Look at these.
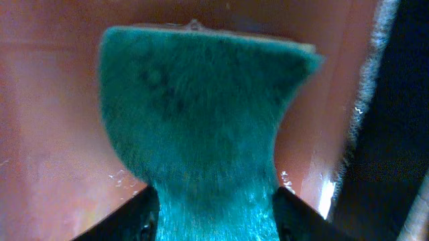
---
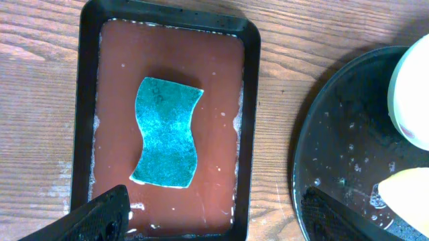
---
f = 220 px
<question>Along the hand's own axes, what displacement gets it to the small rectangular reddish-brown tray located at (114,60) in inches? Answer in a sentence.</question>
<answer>Head 4.6 inches left, 1.0 inches up and 7.2 inches forward.</answer>
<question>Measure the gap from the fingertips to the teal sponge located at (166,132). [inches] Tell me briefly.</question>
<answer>About 6.2 inches.</answer>
